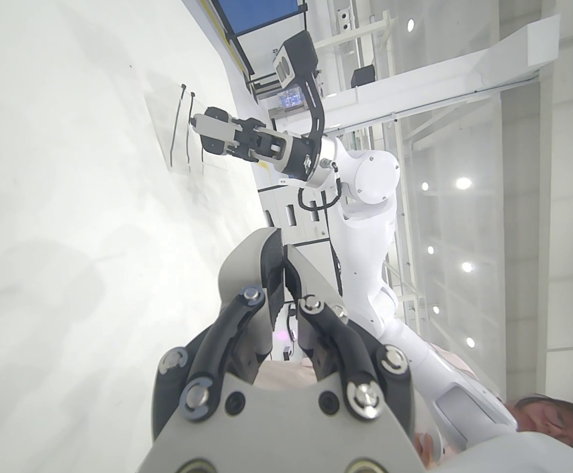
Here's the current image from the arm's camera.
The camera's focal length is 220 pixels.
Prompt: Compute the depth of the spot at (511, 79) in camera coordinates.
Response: roughly 210.7 centimetres

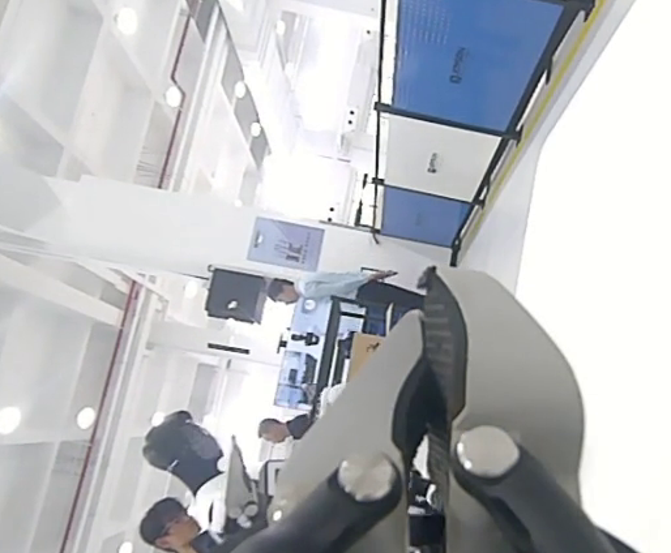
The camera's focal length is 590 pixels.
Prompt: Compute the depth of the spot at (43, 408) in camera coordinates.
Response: roughly 467.7 centimetres

